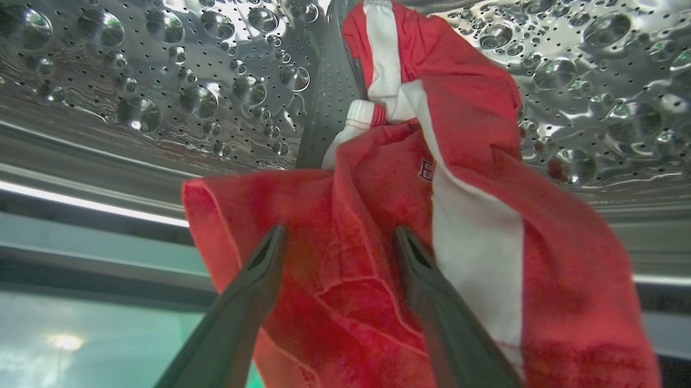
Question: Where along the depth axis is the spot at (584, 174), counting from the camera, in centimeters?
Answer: ~19.1 centimeters

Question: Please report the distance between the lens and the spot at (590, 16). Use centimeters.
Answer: ~18.1 centimeters

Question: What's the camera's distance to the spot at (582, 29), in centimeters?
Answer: ~18.6 centimeters

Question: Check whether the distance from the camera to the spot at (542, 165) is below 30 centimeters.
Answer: yes

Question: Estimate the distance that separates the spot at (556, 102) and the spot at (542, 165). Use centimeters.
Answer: ~5.0 centimeters

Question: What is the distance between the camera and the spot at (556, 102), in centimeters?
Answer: ~20.2 centimeters

